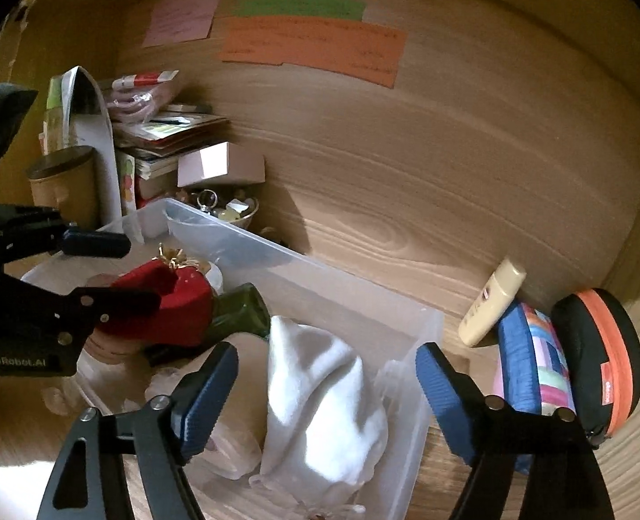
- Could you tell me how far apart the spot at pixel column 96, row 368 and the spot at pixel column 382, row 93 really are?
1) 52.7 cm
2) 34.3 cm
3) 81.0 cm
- 2
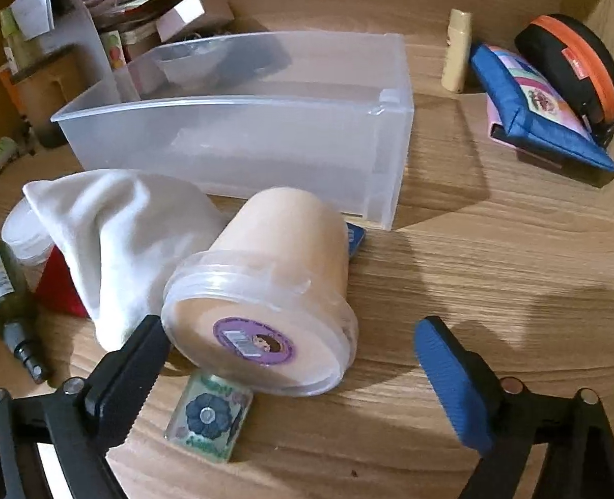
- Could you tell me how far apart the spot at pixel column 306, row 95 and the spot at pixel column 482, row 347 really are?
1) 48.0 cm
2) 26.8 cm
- 2
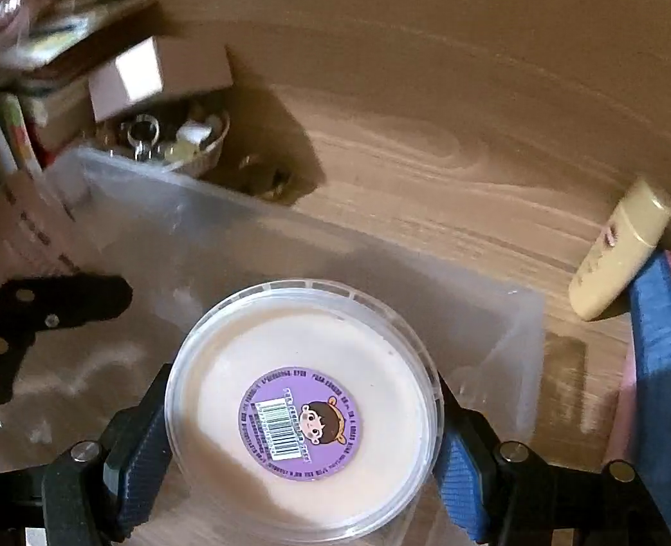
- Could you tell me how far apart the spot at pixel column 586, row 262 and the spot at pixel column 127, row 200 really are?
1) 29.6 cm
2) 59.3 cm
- 1
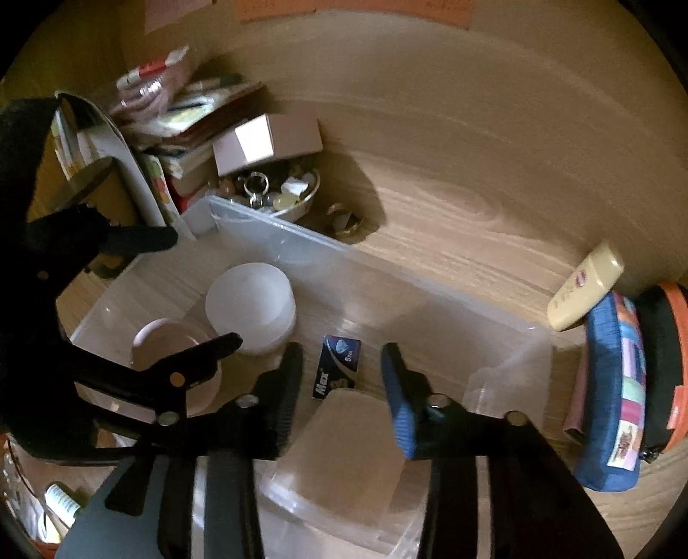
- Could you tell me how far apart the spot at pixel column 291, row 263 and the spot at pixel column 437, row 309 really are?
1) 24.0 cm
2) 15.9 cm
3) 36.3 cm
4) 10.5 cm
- 4
